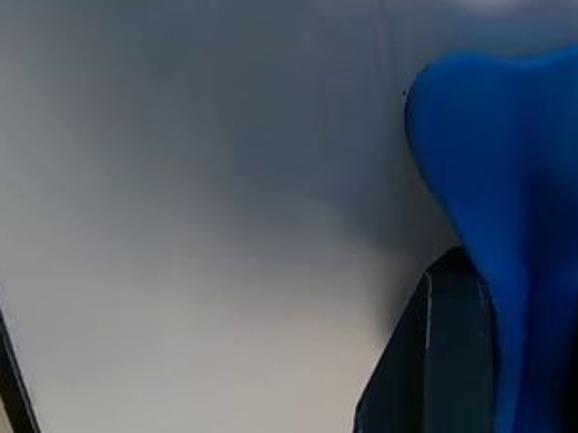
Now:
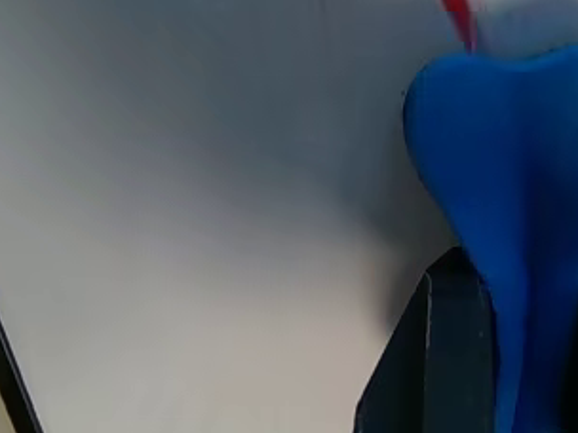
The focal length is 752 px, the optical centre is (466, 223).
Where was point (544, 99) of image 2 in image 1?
moved
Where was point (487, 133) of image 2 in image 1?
moved
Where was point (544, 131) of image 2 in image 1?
moved
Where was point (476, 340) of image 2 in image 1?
on the gripper
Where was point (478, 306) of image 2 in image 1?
on the gripper
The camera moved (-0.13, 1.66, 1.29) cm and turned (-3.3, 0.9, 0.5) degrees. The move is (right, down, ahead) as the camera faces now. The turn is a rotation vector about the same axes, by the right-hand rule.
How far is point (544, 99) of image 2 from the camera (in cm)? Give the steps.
In image 1: it moved, so can't triangulate
Depth by eye ~ 10.2 cm
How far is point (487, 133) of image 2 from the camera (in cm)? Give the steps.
In image 1: it moved, so can't triangulate
Depth by eye ~ 10.4 cm
